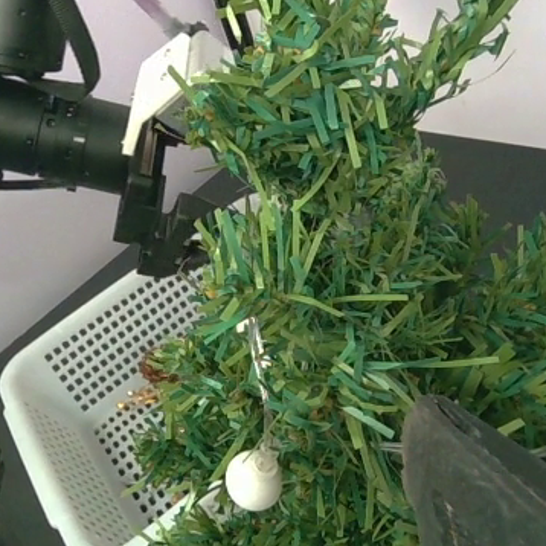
the white ball @ (253, 479) side relative to gripper (left/right) = right
wrist frame vert delta from the gripper's centerline to the white ball @ (253, 479) = 54 millimetres down
axial distance tip to the white ball @ (253, 479) = 37 millimetres
